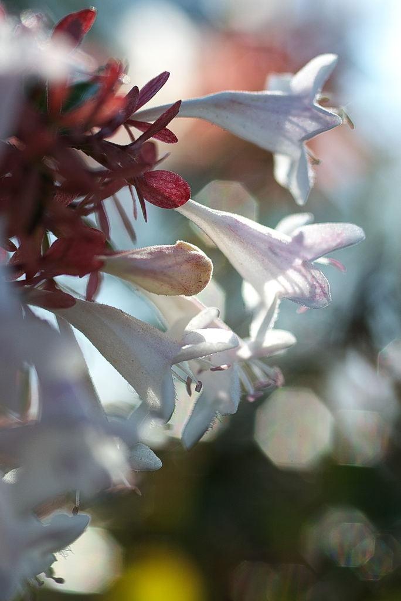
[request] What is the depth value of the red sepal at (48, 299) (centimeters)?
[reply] About 6.5 centimeters.
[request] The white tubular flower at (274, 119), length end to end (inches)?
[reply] About 0.7 inches.
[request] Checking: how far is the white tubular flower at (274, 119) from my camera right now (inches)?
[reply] About 3.1 inches.
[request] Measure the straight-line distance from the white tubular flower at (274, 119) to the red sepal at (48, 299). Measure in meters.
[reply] About 0.028 meters.
